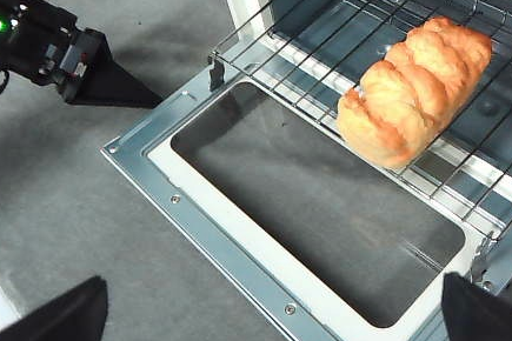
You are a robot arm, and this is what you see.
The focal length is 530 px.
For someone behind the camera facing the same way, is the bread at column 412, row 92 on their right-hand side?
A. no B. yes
B
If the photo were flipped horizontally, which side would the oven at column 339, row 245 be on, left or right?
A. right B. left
B
